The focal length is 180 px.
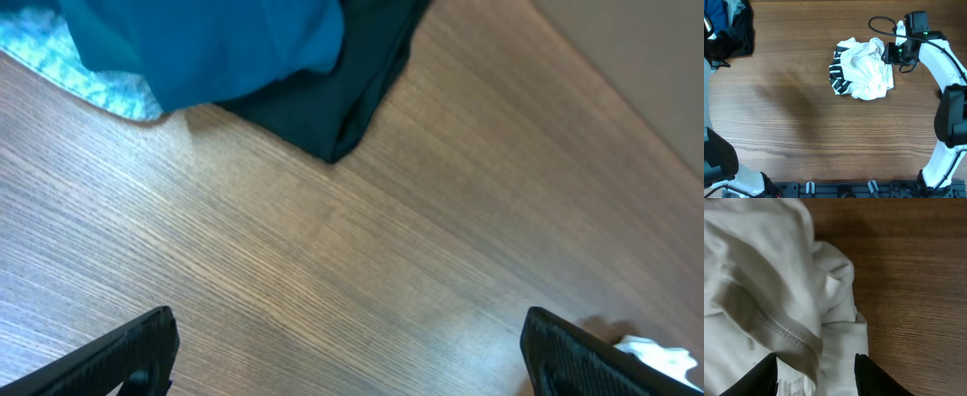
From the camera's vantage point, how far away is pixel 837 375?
0.480 feet

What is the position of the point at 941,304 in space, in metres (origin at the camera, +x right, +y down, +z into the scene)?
(0.078, 0.006, 0.137)

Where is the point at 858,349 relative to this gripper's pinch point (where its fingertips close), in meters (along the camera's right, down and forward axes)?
(0.026, 0.006, 0.048)

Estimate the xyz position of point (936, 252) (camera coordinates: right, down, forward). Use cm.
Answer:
(7.2, -3.2, 13.3)

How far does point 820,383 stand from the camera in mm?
147

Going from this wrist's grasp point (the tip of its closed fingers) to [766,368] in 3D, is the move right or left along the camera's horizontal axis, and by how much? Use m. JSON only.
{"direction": "left", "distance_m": 0.020}

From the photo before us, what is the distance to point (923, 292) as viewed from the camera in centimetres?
13.8

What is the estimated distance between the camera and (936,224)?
5.14 inches

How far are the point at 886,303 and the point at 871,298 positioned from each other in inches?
0.49

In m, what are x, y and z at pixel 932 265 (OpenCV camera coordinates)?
(0.070, -0.023, 0.135)

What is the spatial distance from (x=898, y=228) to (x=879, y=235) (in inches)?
0.56

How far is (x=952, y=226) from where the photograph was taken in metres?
0.129

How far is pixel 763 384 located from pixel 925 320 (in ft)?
0.399

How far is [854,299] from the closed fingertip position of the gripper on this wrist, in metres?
0.064

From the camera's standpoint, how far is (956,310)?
0.445 feet

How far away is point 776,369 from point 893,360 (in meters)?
0.099

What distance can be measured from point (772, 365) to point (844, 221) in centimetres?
11.6

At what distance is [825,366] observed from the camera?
0.146 metres

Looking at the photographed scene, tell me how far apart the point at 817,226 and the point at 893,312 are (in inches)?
3.66

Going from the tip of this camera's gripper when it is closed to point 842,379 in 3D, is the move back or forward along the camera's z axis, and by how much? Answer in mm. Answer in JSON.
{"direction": "forward", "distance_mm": 52}

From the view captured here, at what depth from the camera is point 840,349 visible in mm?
144

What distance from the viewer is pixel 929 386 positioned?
0.147 m
